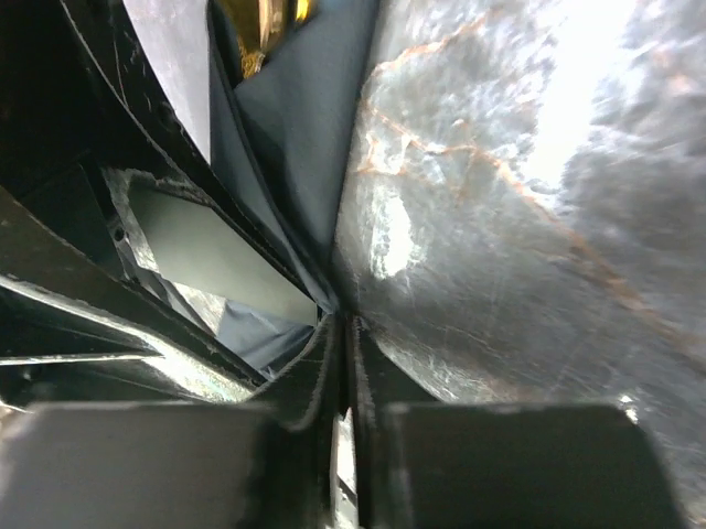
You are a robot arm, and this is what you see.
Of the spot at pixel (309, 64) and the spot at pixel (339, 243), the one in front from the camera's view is the spot at pixel (309, 64).
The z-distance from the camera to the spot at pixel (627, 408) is 3.3 inches.
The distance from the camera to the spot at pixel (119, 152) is 5.1 inches.
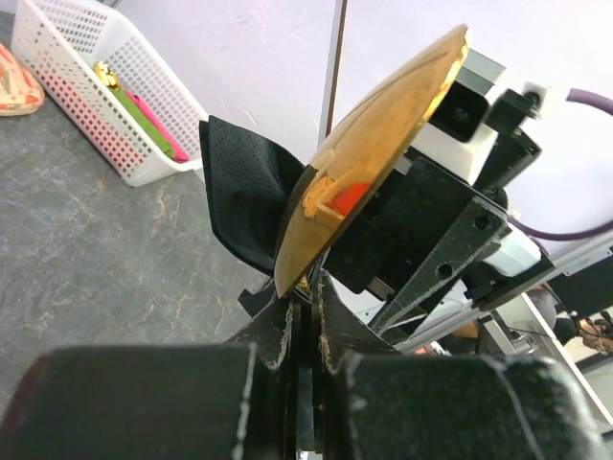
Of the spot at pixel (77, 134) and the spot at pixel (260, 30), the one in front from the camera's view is the spot at pixel (77, 134).
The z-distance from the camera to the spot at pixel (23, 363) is 13.6 inches.
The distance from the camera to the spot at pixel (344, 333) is 3.4 inches.
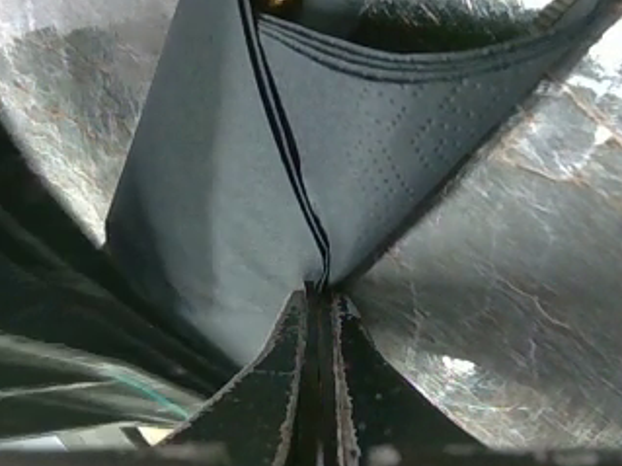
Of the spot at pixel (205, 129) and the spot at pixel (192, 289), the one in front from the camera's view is the spot at pixel (205, 129).
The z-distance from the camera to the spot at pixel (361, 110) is 4.4 inches.
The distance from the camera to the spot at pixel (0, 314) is 5.9 inches.
